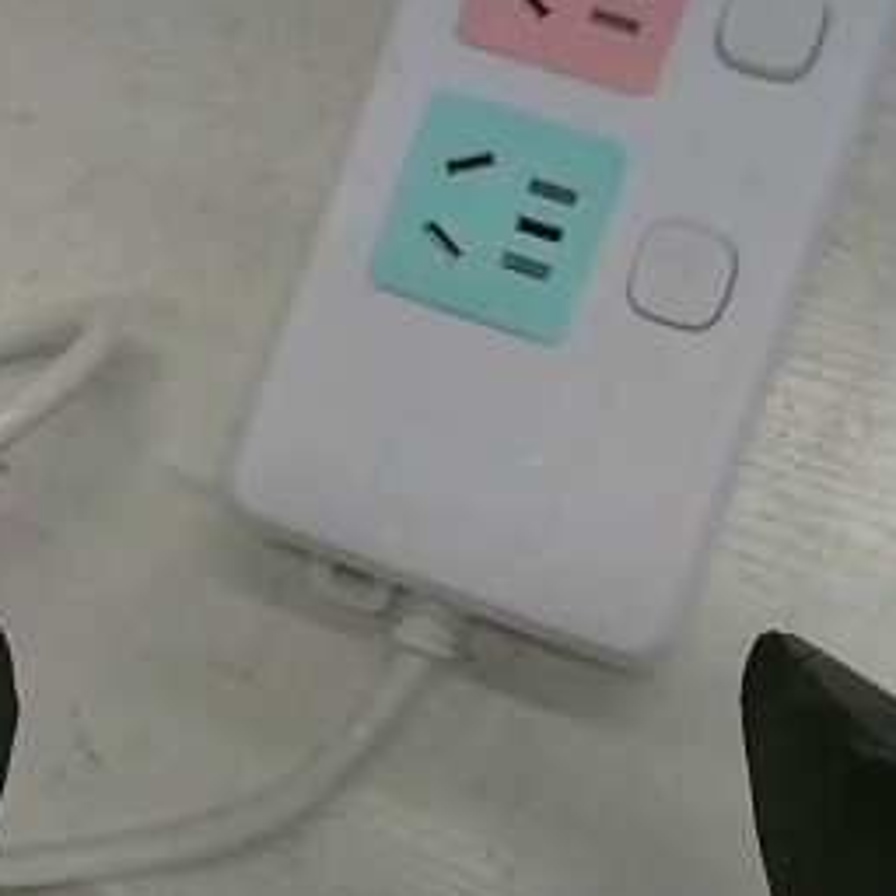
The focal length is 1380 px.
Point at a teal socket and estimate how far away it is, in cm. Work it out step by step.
Location: (505, 197)
Opposite edges: (464, 318), (531, 115)
Size in the image = √((531 − 464)² + (318 − 115)²) = 214 px
Actual size ≈ 3.4 cm
Distance = focal length × actual size / size in the image = 1380 × 3.4 / 214 = 21.9 cm
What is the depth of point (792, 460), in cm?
24.1
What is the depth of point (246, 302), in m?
0.26
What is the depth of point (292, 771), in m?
0.25
